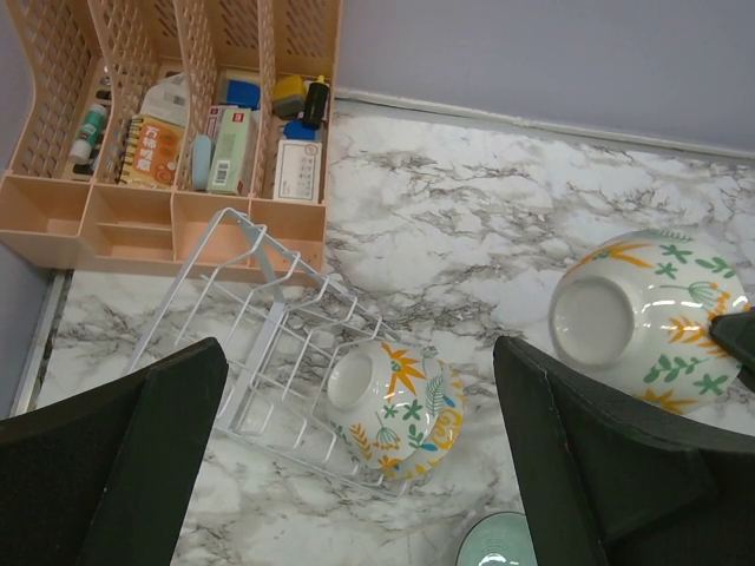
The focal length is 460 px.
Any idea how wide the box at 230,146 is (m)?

About 0.041 m

